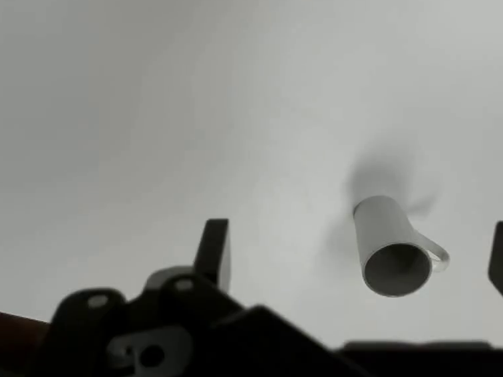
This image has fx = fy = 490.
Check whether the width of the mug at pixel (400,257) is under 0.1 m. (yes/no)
yes
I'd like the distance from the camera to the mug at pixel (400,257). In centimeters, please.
65.2 cm
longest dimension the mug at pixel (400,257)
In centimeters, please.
12.8 cm
